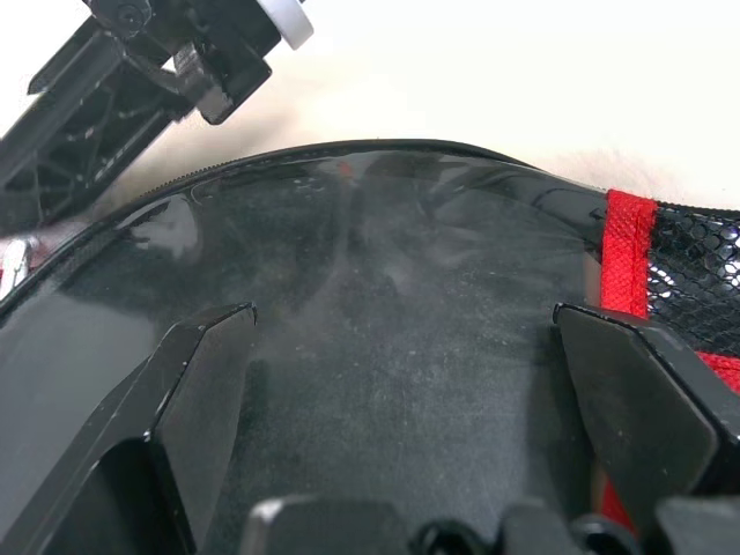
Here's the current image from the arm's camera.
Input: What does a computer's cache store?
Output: Frequently or recently used data
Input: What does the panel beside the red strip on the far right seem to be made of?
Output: It seems to be made of black netting or mesh.
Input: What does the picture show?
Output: A gripper's two dark jaws are over a shiny black surface with a curved edge, with red trim and black mesh on the right and a black mechanical part at the upper left.
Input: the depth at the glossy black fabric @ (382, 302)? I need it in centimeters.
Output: 11.6 cm
